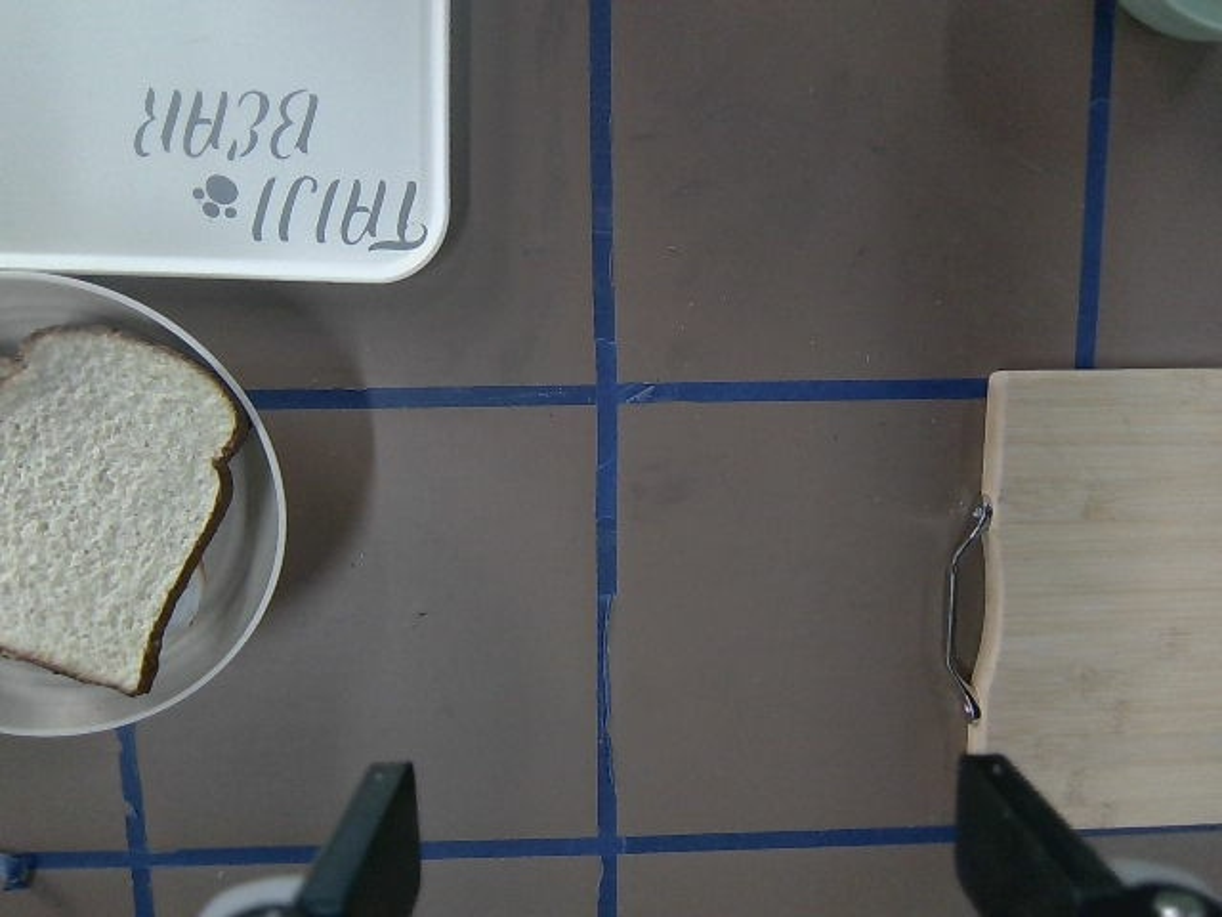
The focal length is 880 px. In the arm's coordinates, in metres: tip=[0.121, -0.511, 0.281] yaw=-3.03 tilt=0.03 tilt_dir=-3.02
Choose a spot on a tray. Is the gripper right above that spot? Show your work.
Tray: pixel (218, 138)
Where the gripper would land: (624, 523)
Offset right in the image ~ -0.186 m
Offset up in the image ~ 0.184 m
Image right, in the arm's axes = (cos(yaw), sin(yaw)) = (cos(-3.03), sin(-3.03)) = (-0.994, -0.111)
Image up, in the arm's axes = (-sin(yaw), cos(yaw)) = (0.111, -0.994)
Move = offset right * image right + offset up * image up = -0.186 * (-0.994, -0.111) + 0.184 * (0.111, -0.994) = (0.205, -0.162) m
Target = tip + move = (0.121, -0.511) + (0.205, -0.162) = (0.326, -0.673) m
Distance to move = sqrt(0.205**2 + (-0.162)**2) = 0.261 m
Lined up (within 0.02 m)? 0.261 >= 0.02, so no
